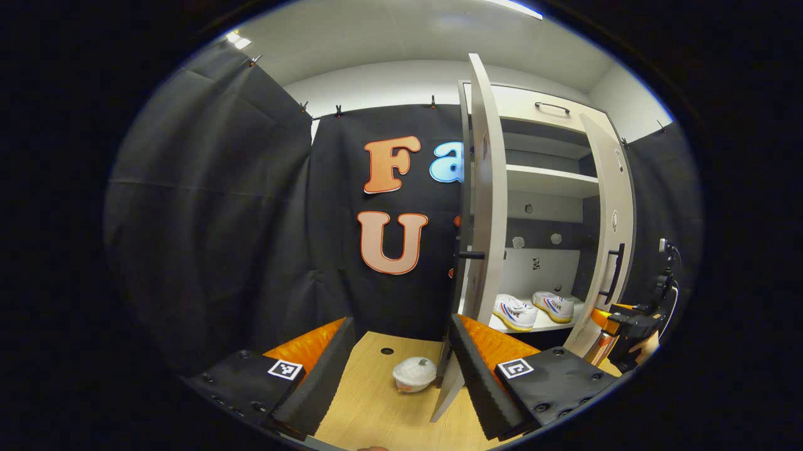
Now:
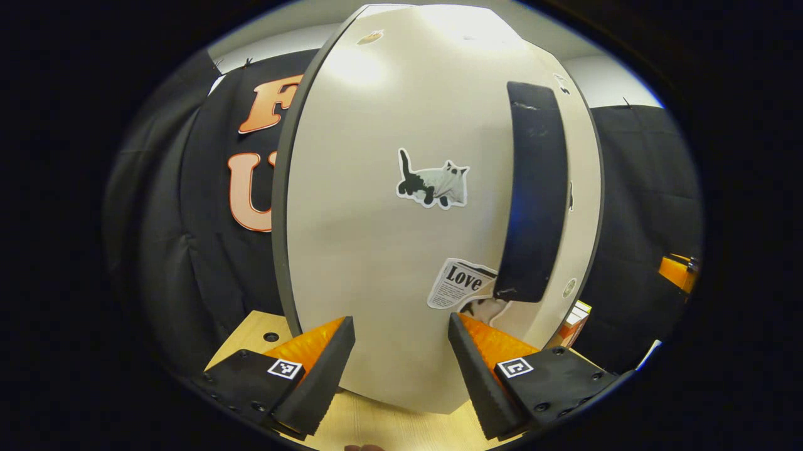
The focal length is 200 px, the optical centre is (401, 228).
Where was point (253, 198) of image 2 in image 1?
[384, 248]
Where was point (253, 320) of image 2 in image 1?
[370, 338]
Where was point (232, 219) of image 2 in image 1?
[362, 262]
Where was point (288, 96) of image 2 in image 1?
[402, 160]
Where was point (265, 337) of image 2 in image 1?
[381, 351]
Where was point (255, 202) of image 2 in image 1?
[386, 252]
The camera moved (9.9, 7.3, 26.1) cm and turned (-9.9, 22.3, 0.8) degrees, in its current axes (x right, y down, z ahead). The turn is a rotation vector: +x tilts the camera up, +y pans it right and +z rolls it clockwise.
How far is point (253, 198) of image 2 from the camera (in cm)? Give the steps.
Same point in image 1: (384, 248)
Lens distortion: too large to triangulate
Depth by eye ≈ 55.2 cm
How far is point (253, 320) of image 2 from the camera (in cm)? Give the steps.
Same point in image 1: (370, 338)
Lens distortion: too large to triangulate
Depth by eye ≈ 53.7 cm
